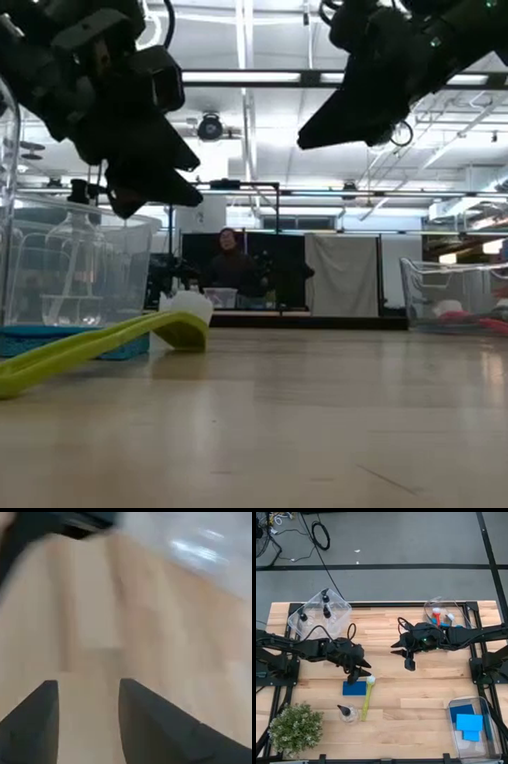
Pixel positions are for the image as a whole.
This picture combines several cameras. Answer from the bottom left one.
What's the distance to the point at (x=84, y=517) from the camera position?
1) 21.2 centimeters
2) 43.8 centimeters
1
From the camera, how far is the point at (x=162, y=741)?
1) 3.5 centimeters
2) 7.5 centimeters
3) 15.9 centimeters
2
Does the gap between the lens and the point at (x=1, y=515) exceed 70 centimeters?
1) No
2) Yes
1
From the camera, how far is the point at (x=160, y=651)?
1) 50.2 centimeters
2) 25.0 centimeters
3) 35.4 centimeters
3
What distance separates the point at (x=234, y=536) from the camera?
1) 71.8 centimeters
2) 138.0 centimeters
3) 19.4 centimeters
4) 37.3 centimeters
4
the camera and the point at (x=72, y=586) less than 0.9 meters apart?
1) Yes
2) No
1
